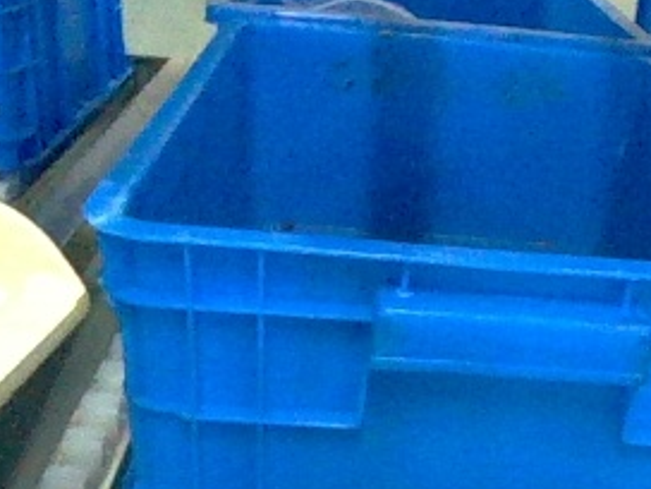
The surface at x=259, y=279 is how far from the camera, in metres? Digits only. 0.357
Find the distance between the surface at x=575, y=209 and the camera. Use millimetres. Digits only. 783
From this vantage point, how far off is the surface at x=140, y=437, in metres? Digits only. 0.403
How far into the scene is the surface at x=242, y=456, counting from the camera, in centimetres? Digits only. 39.8
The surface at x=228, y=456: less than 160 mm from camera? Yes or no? No
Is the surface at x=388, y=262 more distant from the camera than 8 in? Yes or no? Yes
